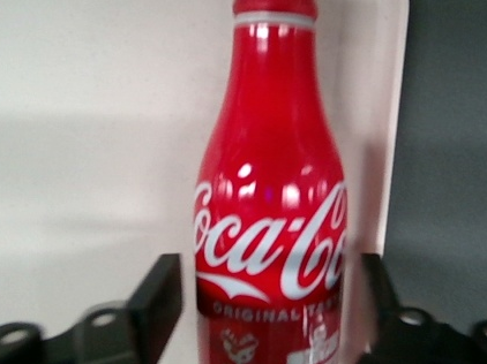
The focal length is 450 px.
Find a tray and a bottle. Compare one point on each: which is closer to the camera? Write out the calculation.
Tray: at (75, 4), depth ~ 18.0 cm
Bottle: at (270, 194), depth ~ 12.9 cm
Depths: 12.9 < 18.0
Answer: bottle
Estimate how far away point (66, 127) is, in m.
0.18
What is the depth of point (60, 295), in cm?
18.4
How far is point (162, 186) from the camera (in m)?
0.18
